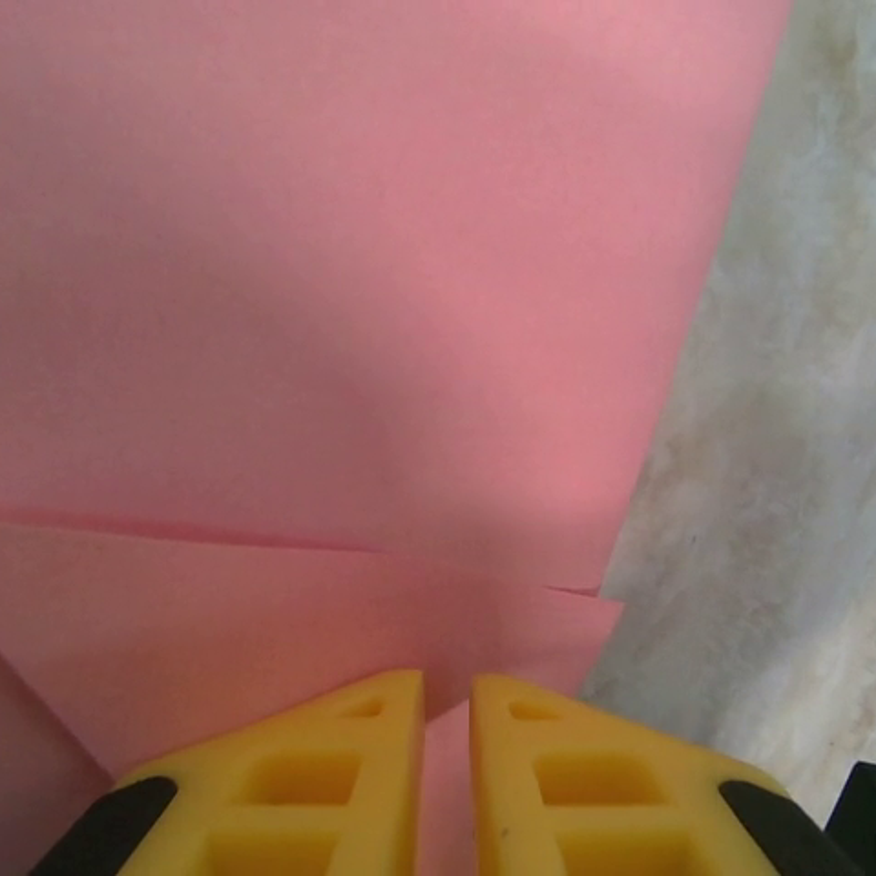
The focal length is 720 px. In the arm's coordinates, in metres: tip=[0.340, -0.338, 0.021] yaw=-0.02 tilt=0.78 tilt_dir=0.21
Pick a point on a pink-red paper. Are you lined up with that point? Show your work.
Pink-red paper: at (294, 302)
Going straight down, the gripper lands at: (428, 692)
Error right in the picture ~ -0.016 m
Error up in the picture ~ 0.053 m
Picture right, in the arm's axes = (cos(yaw), sin(yaw)) = (cos(-0.02), sin(-0.02)) = (1.000, -0.020)
Picture up, in the arm's axes = (-sin(yaw), cos(yaw)) = (0.020, 1.000)
Move = error right * picture right + error up * picture up = -0.016 * (1.000, -0.020) + 0.053 * (0.020, 1.000) = (-0.015, 0.053) m
Goal = tip + move = (0.340, -0.338) + (-0.015, 0.053) = (0.325, -0.285) m
Distance to move = sqrt((-0.015)**2 + 0.053**2) = 0.055 m
Lined up (within 0.02 m)? 0.055 >= 0.02, so no
